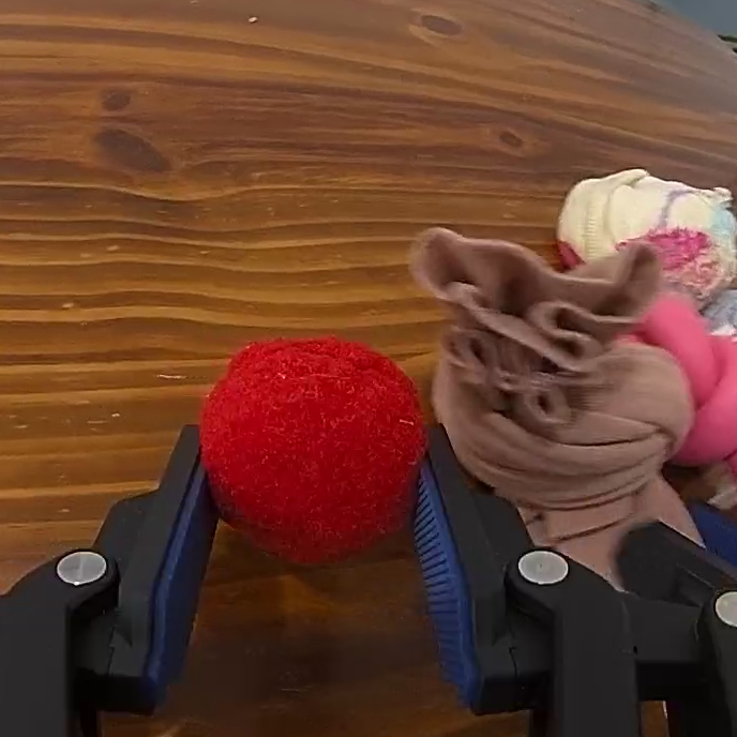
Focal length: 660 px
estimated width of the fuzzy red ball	1.5 inches
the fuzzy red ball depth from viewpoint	4.1 inches
